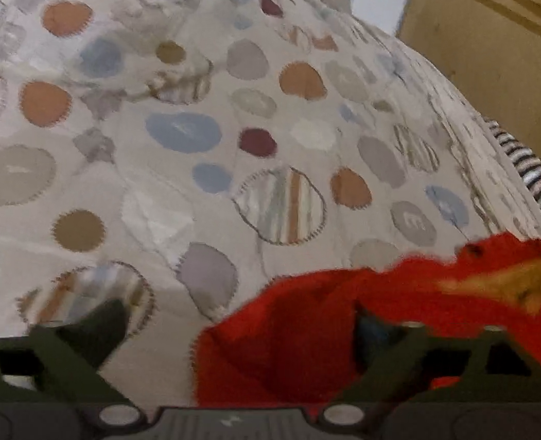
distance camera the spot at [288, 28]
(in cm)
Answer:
About 49.9 cm.
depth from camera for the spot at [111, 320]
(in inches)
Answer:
About 4.8 in.
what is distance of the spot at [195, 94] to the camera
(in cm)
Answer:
About 38.8 cm.
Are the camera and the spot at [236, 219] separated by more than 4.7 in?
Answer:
Yes.
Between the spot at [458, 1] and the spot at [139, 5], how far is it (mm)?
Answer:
About 1184 mm.
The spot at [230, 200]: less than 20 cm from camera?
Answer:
No.
